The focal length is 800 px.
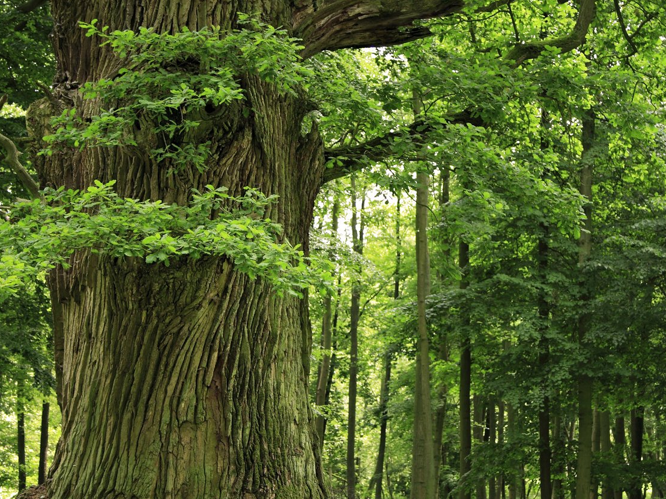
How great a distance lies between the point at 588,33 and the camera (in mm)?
9086

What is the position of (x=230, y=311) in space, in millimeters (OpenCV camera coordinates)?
(-782, 492, 6457)

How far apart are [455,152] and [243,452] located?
3.22 metres

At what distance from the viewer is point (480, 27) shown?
9.64 meters

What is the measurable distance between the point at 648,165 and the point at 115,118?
22.9ft

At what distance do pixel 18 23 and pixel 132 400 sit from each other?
723 cm

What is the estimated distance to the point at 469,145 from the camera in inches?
288

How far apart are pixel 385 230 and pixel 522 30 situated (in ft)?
61.5

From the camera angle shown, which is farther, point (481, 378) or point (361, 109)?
point (481, 378)

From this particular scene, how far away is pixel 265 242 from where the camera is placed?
16.6ft

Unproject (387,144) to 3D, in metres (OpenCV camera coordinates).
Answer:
(0.53, -1.02, 7.79)

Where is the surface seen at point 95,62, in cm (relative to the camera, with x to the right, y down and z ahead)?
(-194, -155, 706)

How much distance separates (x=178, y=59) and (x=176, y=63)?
0.05 meters

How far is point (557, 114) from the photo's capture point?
29.9 feet

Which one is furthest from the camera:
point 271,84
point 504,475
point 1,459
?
point 1,459

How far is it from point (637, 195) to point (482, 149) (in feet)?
35.7

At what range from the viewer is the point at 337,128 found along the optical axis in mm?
8168

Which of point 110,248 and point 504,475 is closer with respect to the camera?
point 110,248

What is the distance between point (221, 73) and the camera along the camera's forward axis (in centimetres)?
577

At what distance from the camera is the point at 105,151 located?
22.3 feet

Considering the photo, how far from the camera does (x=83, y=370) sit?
6.76 meters

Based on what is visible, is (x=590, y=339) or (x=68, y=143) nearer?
(x=68, y=143)

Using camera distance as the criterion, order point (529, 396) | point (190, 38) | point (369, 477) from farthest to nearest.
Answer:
point (369, 477) > point (529, 396) > point (190, 38)
